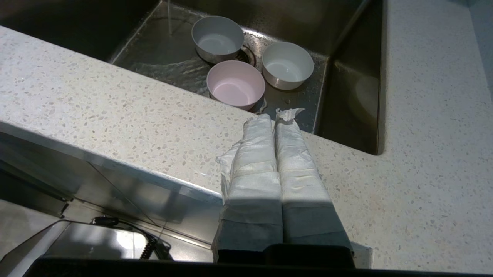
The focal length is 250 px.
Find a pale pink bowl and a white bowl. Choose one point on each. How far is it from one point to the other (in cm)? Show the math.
Pale pink bowl: at (235, 79), depth: about 55.8 cm
White bowl: at (286, 59), depth: about 60.9 cm
Difference in the image plane: about 13.8 cm
Depth difference = 60.9 - 55.8 = 5.1 cm
Distance = sqrt(difference in the image plane^2 + depth difference^2) = sqrt(13.8^2 + 5.1^2) = 14.7 cm
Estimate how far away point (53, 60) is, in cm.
25.7
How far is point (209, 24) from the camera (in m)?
0.60
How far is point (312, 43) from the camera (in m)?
0.62
